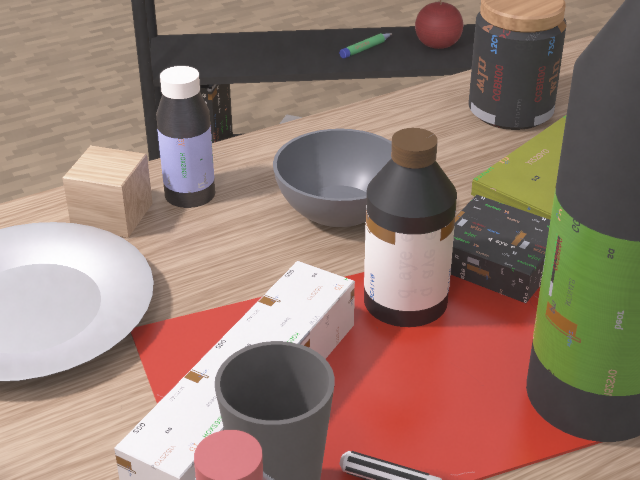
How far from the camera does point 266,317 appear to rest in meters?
0.712

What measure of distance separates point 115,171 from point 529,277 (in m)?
0.327

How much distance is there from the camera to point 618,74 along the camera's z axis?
54.9cm

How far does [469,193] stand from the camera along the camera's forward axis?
0.908m

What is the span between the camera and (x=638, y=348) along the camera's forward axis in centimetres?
63.2

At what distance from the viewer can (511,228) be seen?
0.816 meters

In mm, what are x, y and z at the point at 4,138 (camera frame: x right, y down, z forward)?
(-733, -236, 2520)

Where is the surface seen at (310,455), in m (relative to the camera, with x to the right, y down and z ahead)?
(-0.005, 0.118, 0.592)

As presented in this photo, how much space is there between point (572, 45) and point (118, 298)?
0.592m

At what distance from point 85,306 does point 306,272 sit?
16.4cm

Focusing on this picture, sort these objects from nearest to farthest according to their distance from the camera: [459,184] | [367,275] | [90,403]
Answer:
[90,403] < [367,275] < [459,184]

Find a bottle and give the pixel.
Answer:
(409, 233)

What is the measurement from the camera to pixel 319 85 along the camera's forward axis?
272.4 centimetres

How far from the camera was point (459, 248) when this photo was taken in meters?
0.796

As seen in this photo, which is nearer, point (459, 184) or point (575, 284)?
point (575, 284)

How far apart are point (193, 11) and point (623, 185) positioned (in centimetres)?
263.8

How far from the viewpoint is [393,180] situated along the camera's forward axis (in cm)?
71.4

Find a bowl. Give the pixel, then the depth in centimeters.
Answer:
(330, 173), 91.1 centimeters
